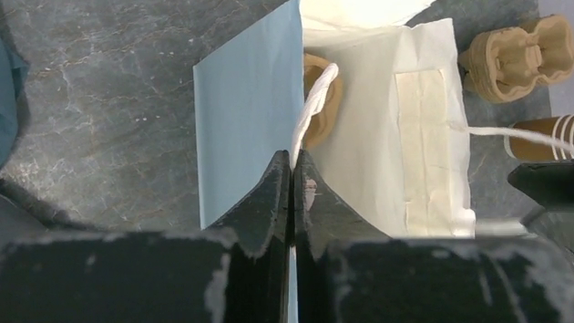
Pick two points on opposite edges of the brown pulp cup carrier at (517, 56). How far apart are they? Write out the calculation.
Physical span ~ 10.2 cm
Edge pixels: (510, 27), (527, 93)
Span in the image = sqrt((527 - 510)**2 + (93 - 27)**2) = 68 px
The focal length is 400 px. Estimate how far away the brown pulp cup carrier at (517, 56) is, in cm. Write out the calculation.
Distance = focal length * physical span / span in the image = 400 * 10.2 / 68 = 60.0 cm
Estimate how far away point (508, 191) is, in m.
0.67
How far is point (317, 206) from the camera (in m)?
0.09
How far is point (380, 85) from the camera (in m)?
0.29
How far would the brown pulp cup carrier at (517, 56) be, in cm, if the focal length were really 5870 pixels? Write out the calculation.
Distance = focal length * physical span / span in the image = 5870 * 10.2 / 68 = 880.5 cm
